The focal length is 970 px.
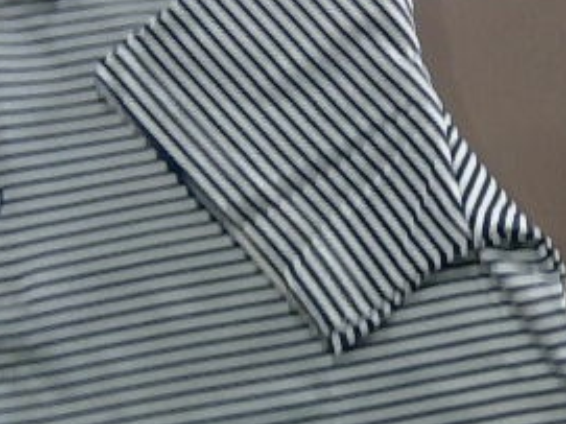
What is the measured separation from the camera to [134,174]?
1.421 feet

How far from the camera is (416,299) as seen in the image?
0.403m

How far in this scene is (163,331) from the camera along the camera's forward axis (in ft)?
1.376

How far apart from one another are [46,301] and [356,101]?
156 millimetres

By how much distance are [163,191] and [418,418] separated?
0.146m

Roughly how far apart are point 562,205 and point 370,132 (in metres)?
0.088

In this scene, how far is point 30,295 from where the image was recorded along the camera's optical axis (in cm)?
43.1

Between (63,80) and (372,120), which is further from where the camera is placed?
(63,80)

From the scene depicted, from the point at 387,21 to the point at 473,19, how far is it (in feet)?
0.128

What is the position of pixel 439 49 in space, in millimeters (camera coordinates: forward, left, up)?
(420, -69, 72)

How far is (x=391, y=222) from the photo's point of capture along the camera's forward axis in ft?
1.327

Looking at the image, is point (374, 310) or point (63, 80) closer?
point (374, 310)

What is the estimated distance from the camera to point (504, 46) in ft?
1.360

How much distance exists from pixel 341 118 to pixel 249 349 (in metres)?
0.105

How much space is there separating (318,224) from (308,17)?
0.303 feet

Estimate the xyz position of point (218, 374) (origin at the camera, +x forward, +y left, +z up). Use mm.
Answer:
(411, 26, -68)

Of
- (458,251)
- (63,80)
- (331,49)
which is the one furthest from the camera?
(63,80)

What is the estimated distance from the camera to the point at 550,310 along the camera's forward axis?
38.5 cm

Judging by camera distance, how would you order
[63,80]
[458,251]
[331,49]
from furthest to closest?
1. [63,80]
2. [331,49]
3. [458,251]

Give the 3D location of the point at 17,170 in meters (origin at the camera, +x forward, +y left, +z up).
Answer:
(0.442, 0.114, 0.018)

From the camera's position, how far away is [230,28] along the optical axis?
0.434m

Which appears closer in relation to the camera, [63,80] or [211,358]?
[211,358]

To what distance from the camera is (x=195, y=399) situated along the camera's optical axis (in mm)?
412
